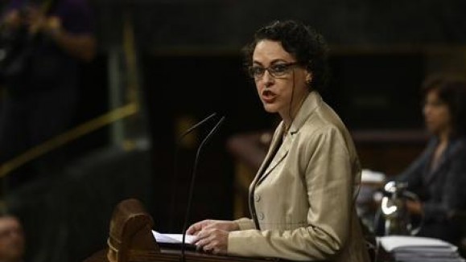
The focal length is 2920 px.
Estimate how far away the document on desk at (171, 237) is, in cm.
651.0
